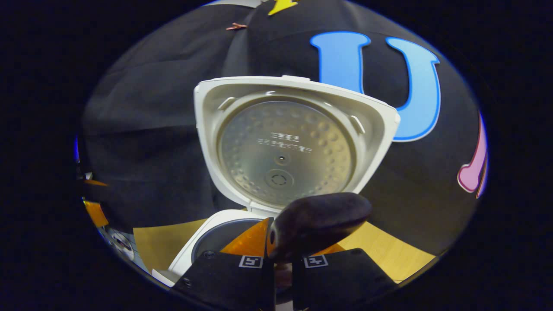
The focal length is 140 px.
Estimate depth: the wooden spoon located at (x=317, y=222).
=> about 0.053 m
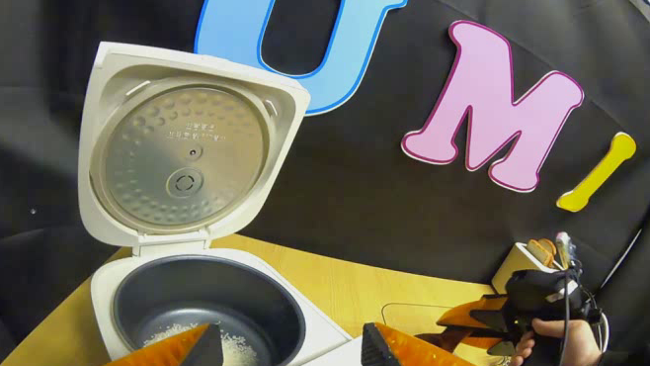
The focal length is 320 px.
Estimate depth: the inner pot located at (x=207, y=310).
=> about 0.387 m
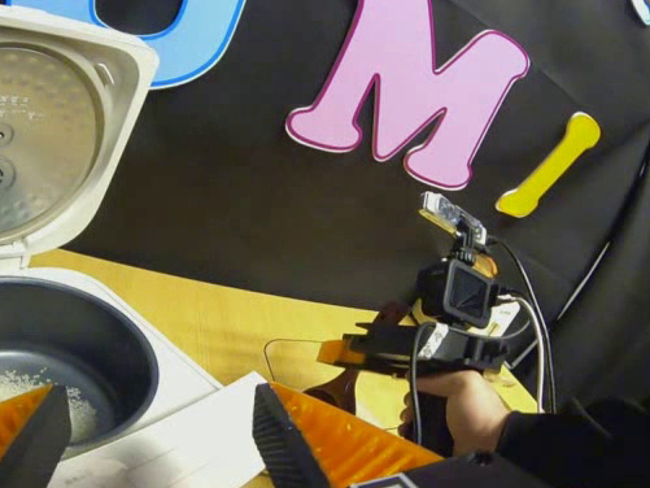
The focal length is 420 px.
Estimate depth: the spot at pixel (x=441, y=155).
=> about 0.655 m
